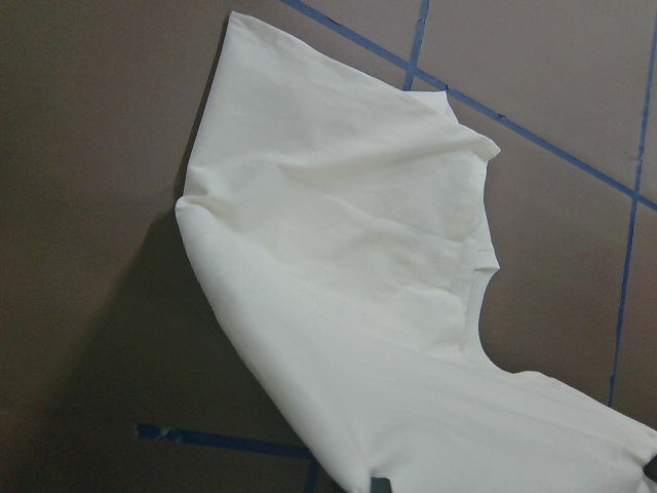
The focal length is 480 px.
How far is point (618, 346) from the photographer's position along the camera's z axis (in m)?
0.624

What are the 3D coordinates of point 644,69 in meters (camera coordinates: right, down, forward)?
(0.462, -0.264, 0.695)

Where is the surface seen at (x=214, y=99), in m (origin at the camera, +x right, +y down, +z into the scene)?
(-0.096, -0.126, 0.400)

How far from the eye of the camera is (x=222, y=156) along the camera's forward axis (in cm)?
39.8

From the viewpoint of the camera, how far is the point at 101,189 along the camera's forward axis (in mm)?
360

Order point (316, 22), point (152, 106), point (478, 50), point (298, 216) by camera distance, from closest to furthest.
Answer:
point (152, 106)
point (298, 216)
point (316, 22)
point (478, 50)

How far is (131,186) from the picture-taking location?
37.0 cm

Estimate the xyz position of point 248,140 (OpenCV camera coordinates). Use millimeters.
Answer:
(-69, -94, 410)

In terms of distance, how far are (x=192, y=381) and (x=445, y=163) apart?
0.328m

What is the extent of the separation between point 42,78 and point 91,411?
24.6 centimetres

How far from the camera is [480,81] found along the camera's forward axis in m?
0.544

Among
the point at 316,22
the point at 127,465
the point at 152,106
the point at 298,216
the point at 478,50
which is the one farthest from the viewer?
the point at 478,50

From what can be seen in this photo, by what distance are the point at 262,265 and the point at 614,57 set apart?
1.968 feet

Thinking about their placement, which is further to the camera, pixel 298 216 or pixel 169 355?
pixel 298 216

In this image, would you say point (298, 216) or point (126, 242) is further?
point (298, 216)

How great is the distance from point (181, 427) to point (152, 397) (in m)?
0.033

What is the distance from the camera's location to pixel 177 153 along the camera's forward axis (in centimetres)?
38.7

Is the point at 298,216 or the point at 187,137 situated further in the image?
the point at 298,216

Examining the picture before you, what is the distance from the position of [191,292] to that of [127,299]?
0.156 ft

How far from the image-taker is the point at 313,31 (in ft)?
1.477

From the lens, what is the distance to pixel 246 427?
1.304ft

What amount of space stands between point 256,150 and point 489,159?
0.900ft

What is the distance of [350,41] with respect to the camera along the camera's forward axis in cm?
46.8
